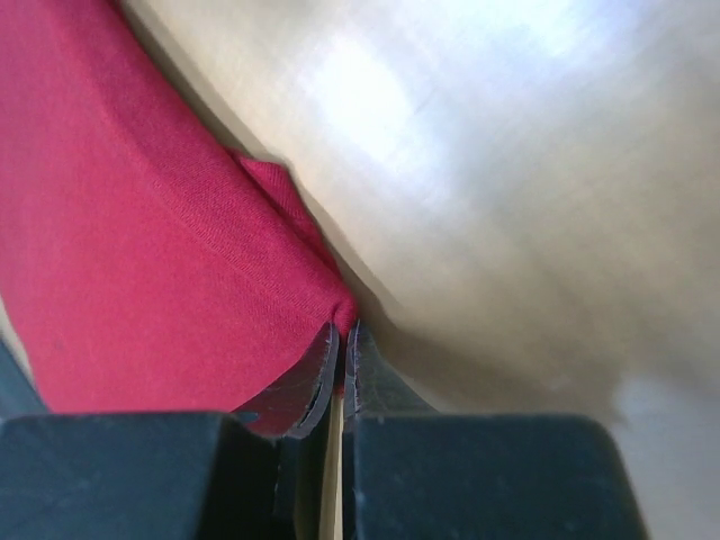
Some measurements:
(1) which is nearer, the maroon t-shirt at <146, 248> or point <432, 37>
Solution: Point <432, 37> is nearer.
(2) Which is at a greater distance from the camera, point <90, 290> or point <513, 36>?
Solution: Point <90, 290>.
(3) I'm trying to tell which is farther from the camera, point <587, 244> or point <70, 232>.
Solution: Point <70, 232> is the more distant one.
(4) Estimate depth: point <305, 416>.
Solution: It's 0.074 m away.
(5) camera to point <9, 321> distance pls
Solution: That's 0.295 m.
(6) how far is it the maroon t-shirt at <146, 248> to point <432, 37>
Solution: My estimate is 0.139 m.
(7) Say how far point <9, 321> is from point <513, 36>.
Solution: approx 0.344 m
